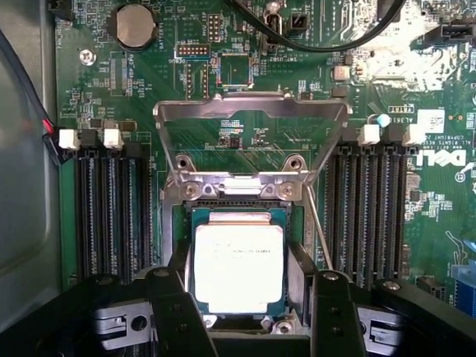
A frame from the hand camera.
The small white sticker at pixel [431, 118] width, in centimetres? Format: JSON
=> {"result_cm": 1.3}
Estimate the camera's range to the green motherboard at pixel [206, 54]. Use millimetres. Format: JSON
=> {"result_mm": 159}
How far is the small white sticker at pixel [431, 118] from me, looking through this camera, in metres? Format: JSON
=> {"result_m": 0.158}
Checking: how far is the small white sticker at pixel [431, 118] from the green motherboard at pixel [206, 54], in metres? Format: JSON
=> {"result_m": 0.115}
